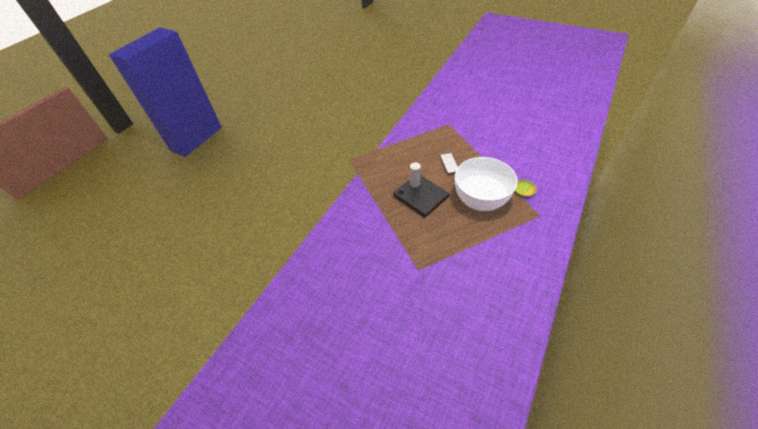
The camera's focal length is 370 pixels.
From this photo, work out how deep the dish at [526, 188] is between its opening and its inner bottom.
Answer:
0.7 cm
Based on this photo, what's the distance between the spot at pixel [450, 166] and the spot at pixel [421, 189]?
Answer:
11.4 cm
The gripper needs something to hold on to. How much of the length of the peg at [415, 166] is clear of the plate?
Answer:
6.1 cm
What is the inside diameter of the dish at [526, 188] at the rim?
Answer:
5.2 cm
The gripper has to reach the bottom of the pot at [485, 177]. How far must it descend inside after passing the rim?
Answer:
5.1 cm
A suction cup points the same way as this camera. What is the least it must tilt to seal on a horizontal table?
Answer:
40°
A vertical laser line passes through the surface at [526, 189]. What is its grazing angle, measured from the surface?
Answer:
89°
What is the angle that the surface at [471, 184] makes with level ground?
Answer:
0°
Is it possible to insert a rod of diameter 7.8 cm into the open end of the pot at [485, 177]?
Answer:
yes
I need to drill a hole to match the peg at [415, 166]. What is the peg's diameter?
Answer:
2.4 cm
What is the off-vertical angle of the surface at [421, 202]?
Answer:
90°
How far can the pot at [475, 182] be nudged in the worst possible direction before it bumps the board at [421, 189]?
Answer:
1.7 cm
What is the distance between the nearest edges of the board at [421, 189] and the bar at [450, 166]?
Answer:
5.6 cm
